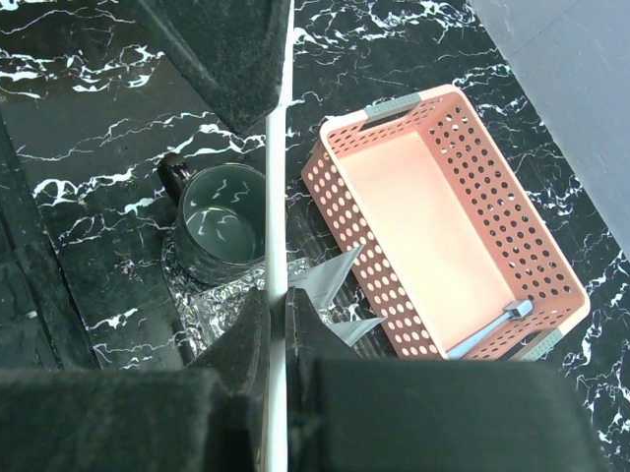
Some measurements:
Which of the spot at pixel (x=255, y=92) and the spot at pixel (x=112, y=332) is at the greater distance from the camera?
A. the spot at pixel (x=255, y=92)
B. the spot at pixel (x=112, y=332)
B
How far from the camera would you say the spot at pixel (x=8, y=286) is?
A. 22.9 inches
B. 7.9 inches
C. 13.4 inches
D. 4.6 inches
C
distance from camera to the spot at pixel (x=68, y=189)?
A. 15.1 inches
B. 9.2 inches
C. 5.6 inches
A
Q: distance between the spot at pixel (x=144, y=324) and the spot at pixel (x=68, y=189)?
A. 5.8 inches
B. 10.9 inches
A
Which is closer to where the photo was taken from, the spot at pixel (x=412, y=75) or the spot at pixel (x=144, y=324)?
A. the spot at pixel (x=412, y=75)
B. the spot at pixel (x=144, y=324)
B
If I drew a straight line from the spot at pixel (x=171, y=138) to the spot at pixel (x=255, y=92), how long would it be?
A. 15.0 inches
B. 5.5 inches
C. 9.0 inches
A
